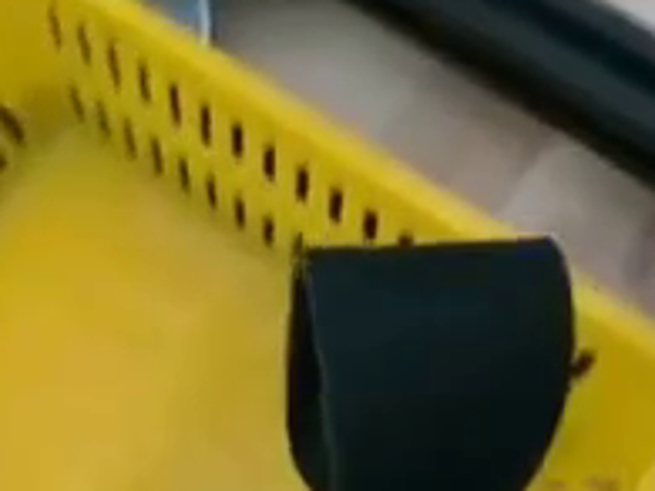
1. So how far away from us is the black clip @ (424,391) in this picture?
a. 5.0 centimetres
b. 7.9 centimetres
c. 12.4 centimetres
b.
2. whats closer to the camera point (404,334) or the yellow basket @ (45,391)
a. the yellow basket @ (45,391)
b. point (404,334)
b.
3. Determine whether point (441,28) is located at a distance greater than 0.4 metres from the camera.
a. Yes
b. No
b.
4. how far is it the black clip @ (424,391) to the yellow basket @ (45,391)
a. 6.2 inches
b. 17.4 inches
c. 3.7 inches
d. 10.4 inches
a.
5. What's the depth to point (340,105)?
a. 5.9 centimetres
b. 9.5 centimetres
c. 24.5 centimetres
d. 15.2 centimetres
c.
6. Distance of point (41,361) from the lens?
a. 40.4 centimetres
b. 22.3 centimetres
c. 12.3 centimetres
b.
